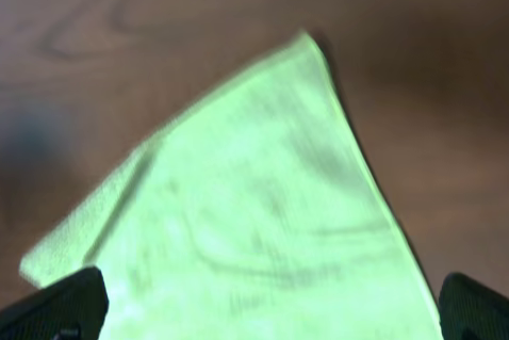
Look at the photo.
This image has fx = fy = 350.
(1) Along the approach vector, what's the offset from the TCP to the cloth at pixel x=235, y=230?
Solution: 0.154 m
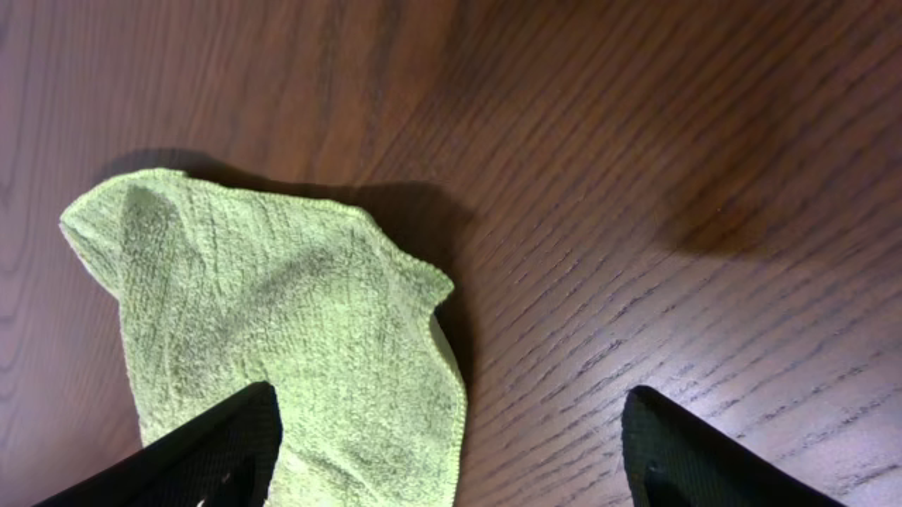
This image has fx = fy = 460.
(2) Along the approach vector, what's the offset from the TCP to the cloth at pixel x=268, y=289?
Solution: 0.099 m
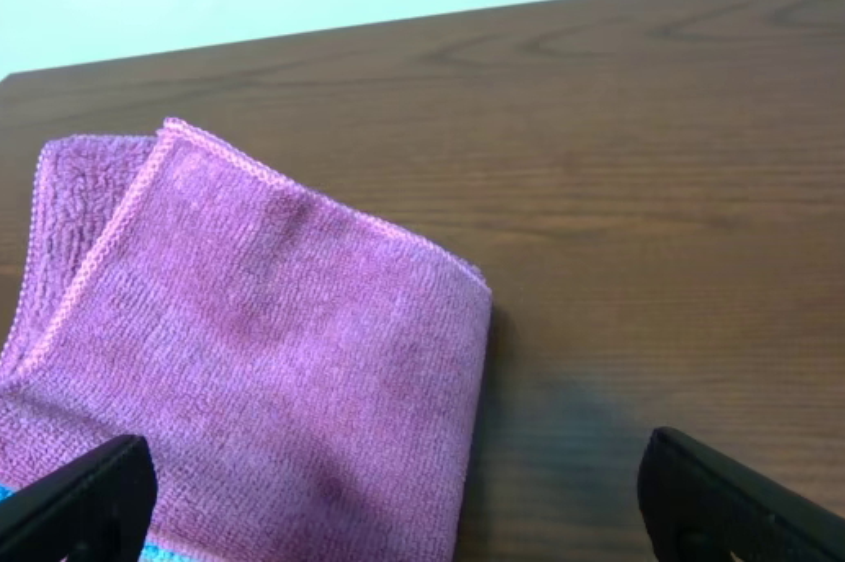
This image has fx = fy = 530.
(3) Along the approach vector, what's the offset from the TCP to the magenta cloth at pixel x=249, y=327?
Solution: 0.076 m
